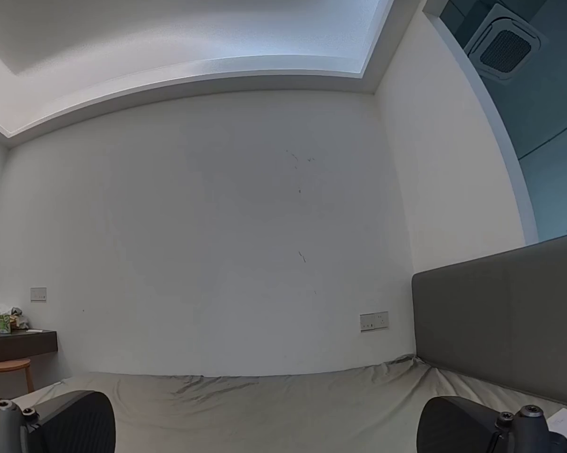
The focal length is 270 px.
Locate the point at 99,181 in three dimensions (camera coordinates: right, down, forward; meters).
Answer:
(-1.244, -0.346, 1.544)

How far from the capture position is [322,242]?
152.1cm

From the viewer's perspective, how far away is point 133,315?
132.4 cm

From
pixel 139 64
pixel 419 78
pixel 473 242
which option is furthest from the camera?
pixel 139 64

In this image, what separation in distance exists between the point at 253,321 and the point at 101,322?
94.0 cm

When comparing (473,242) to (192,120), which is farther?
(192,120)

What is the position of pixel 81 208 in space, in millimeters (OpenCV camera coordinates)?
(-1360, -170, 1484)

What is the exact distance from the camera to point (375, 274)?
1489 mm

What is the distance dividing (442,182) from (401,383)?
986 mm

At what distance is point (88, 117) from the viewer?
1.68 meters

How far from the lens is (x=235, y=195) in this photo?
1568 mm

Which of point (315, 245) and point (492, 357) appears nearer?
point (492, 357)

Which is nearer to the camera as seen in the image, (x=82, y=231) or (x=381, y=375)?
(x=381, y=375)

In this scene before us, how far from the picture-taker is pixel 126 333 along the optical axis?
1.29m

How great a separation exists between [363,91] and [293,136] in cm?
72.6

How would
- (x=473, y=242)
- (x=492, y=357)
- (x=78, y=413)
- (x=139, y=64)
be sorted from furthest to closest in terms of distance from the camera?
(x=139, y=64) > (x=473, y=242) > (x=492, y=357) > (x=78, y=413)

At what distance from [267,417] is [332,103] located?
1.93 metres

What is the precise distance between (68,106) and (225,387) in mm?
2412

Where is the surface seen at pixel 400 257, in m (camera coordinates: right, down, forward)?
(0.711, 0.170, 1.528)

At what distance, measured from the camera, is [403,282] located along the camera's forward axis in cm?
148.5

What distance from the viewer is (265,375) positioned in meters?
1.29

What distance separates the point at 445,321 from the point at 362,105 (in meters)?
1.56

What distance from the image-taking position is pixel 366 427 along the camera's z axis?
63.6cm
